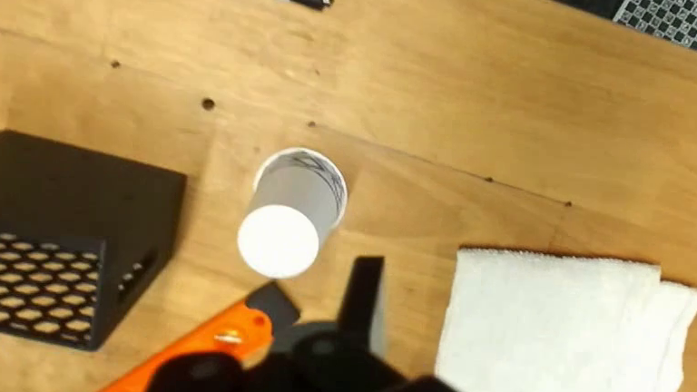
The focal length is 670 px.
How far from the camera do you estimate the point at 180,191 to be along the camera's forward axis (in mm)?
535

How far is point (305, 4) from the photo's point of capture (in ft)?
1.554

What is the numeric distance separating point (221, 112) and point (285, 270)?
0.465ft

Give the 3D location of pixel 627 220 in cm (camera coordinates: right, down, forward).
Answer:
(22.7, 2.0, 51.8)

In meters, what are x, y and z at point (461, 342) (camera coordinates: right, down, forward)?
(0.097, 0.126, 0.564)

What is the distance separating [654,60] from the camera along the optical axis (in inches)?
18.64

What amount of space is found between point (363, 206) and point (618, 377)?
27.0 cm

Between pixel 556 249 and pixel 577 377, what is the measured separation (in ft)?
0.401

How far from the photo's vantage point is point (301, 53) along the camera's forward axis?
1.637 ft

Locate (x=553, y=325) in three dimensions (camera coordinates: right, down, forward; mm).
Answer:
(174, 110, 550)

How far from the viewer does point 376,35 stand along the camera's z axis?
0.489m

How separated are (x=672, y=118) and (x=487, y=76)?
14.9cm

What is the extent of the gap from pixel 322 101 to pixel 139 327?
25.1 cm

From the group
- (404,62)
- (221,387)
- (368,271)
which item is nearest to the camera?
(221,387)

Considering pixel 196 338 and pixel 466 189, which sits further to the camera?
pixel 196 338

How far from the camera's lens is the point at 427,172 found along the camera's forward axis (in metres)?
0.521

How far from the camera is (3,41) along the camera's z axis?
1.696 feet

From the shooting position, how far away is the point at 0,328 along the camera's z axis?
40.9 cm

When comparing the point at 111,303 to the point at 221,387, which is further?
the point at 111,303

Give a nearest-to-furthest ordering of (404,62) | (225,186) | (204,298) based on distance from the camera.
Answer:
1. (404,62)
2. (225,186)
3. (204,298)

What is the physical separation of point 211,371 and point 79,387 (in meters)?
0.563

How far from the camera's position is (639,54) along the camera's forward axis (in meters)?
0.473

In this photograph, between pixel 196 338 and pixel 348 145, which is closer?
pixel 348 145
